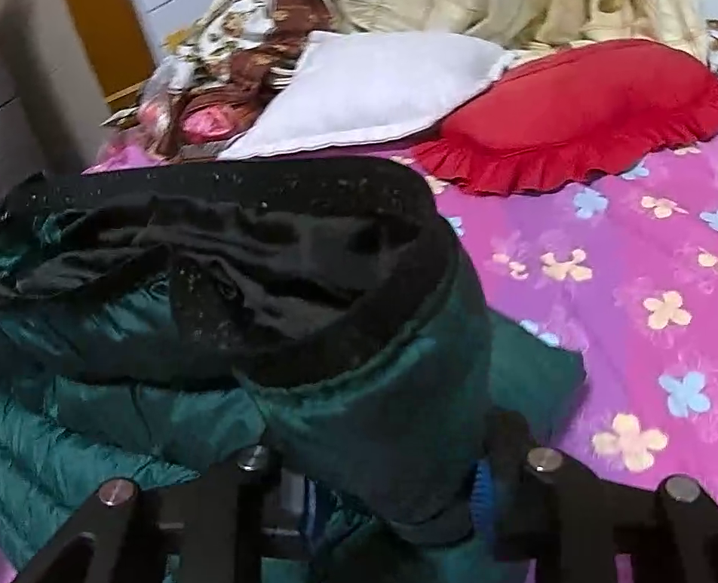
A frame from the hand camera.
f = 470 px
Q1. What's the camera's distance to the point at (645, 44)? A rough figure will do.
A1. 46 cm

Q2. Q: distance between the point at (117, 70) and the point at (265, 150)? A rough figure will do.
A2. 104 cm

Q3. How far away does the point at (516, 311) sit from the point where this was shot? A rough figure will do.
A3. 33 cm

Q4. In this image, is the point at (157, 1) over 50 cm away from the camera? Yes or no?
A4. yes

